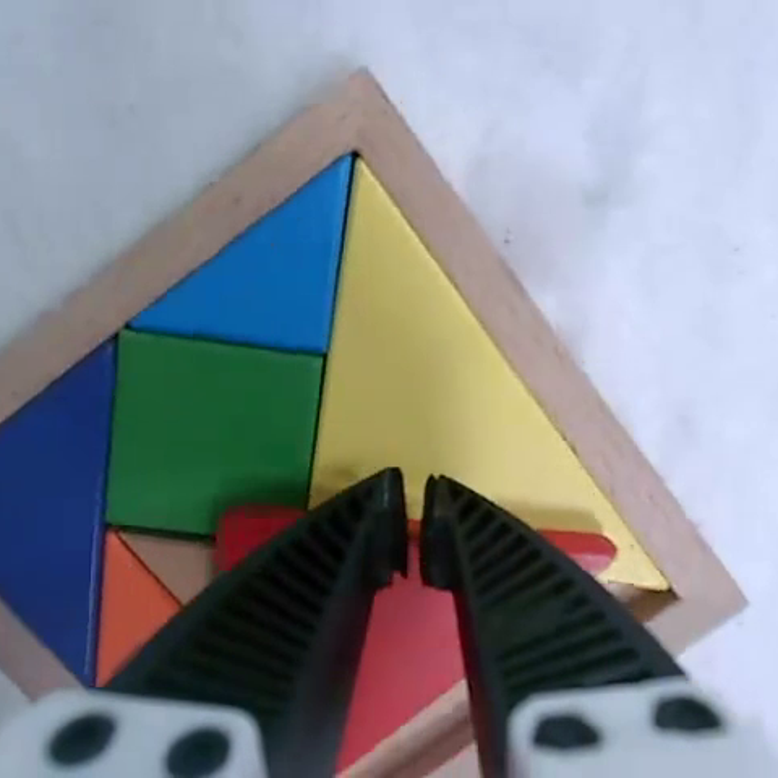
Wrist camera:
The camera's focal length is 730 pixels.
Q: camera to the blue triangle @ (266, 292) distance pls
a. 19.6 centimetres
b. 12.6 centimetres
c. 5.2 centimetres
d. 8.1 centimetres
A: b.
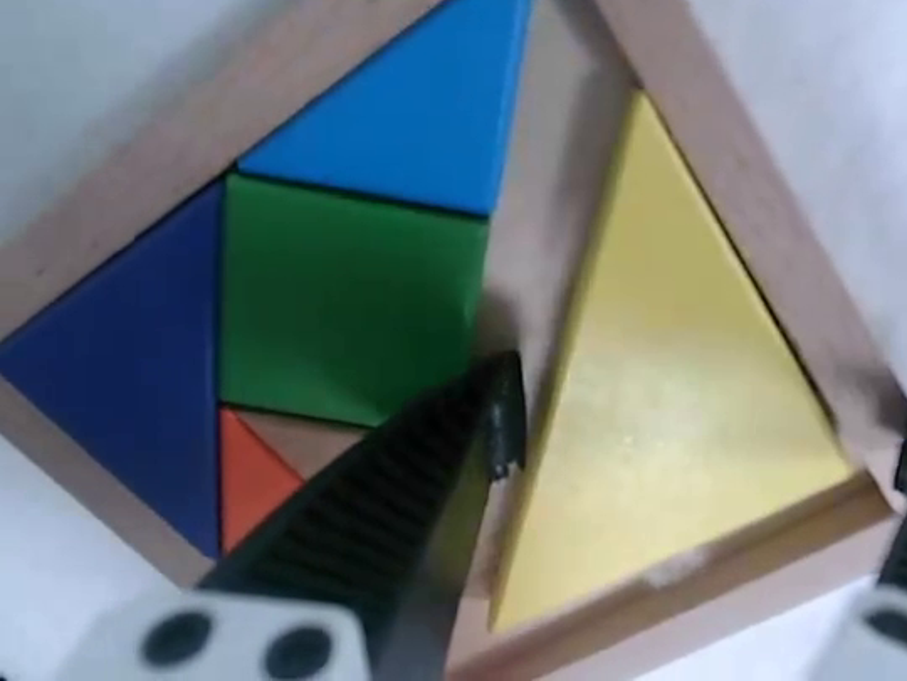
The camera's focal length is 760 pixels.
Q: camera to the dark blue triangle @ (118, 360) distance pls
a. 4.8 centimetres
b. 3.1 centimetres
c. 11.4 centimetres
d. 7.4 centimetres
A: c.
